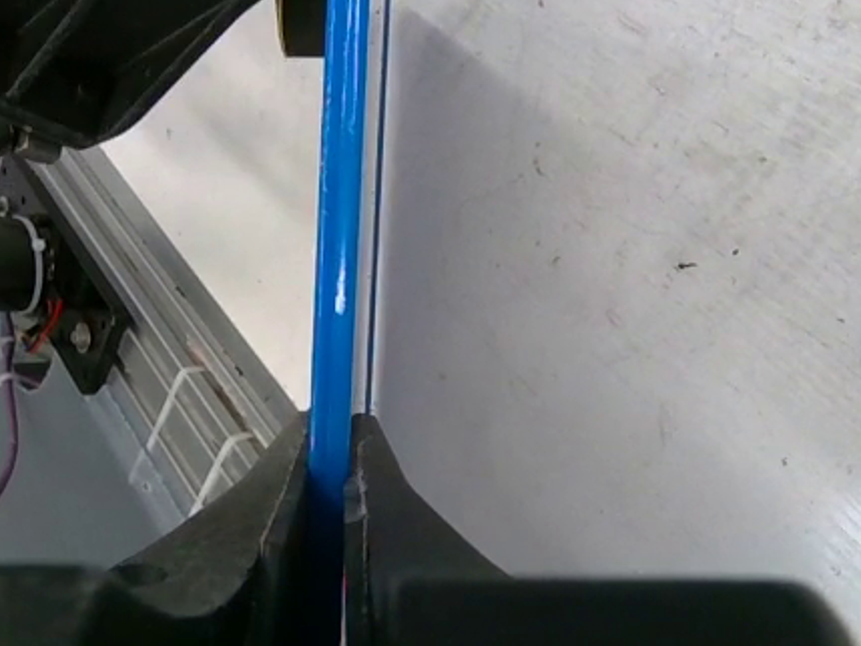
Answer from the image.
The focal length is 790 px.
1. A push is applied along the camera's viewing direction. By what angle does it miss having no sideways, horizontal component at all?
~39 degrees.
